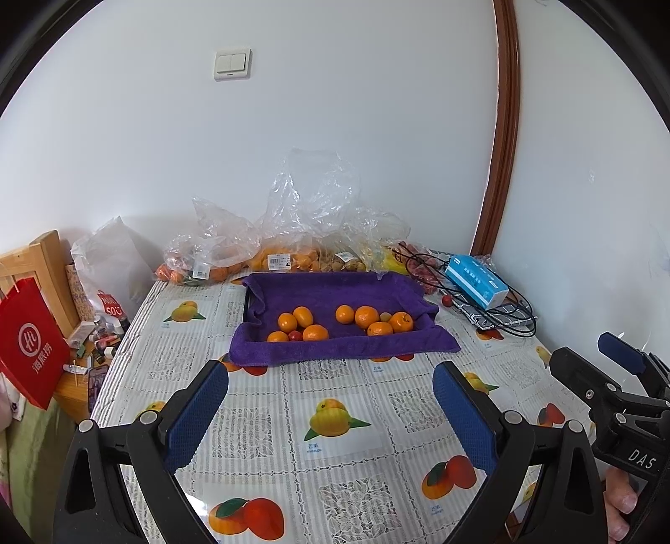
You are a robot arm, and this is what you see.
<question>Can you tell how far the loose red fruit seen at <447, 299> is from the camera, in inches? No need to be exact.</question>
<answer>Measured from the camera, the loose red fruit seen at <447, 299> is 22 in away.</answer>
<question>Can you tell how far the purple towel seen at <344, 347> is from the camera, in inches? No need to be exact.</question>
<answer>Measured from the camera, the purple towel seen at <344, 347> is 15 in away.</answer>
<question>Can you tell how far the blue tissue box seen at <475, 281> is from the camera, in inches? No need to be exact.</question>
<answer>Measured from the camera, the blue tissue box seen at <475, 281> is 21 in away.</answer>
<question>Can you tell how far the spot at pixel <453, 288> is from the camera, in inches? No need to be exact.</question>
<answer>Measured from the camera, the spot at pixel <453, 288> is 23 in away.</answer>
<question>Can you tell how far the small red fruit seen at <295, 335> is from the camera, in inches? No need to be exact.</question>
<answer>Measured from the camera, the small red fruit seen at <295, 335> is 16 in away.</answer>
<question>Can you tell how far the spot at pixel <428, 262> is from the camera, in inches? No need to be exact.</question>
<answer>Measured from the camera, the spot at pixel <428, 262> is 25 in away.</answer>
